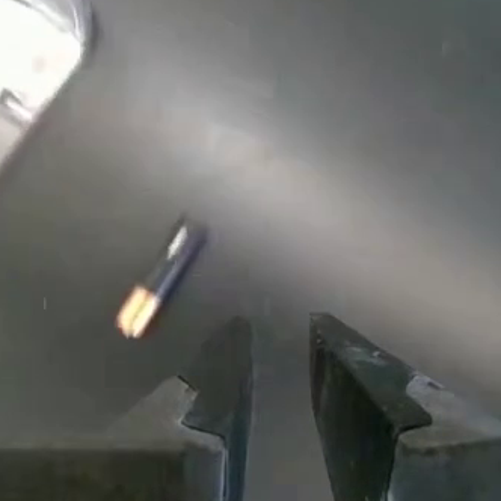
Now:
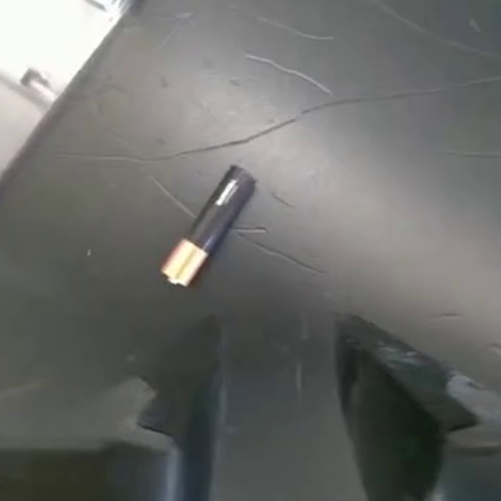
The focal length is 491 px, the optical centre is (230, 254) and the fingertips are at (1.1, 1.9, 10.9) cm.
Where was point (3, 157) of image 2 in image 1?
out of view
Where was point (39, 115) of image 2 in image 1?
[13, 137]
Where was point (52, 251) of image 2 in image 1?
[10, 297]
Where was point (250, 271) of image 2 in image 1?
[206, 313]
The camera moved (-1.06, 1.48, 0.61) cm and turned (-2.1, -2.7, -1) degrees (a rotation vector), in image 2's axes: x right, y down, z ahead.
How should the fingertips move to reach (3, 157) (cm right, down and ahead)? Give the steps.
Match in image 1: out of view, so can't triangulate
Depth by eye: about 17.1 cm
Right of the camera = (x - centre x) * depth / focal length = (3 - 230) * 17.1 / 491 = -7.9 cm
Down from the camera = (y - centre y) * depth / focal length = (157 - 254) * 17.1 / 491 = -3.4 cm
Offset = (right, down, depth) - fingertips = (-7.9, -3.4, 17.1) - (1.1, 1.9, 10.9) = (-9.0, -5.3, 6.2) cm
Between the fingers? no
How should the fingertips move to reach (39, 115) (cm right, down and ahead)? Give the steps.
Match in image 1: (13, 137)
Lens distortion: small
With the camera's turn undone = (13, 137) rotated by (2.1, 2.7, 1) degrees = (40, 117)
Parallax in y = 117 - 115 = 2 px, too small to triangulate
Depth by eye: about 17.2 cm
Right of the camera = (x - centre x) * depth / focal length = (39 - 230) * 17.2 / 491 = -6.7 cm
Down from the camera = (y - centre y) * depth / focal length = (115 - 254) * 17.2 / 491 = -4.9 cm
Offset = (right, down, depth) - fingertips = (-6.7, -4.9, 17.2) - (1.1, 1.9, 10.9) = (-7.8, -6.8, 6.3) cm
Between the fingers? no
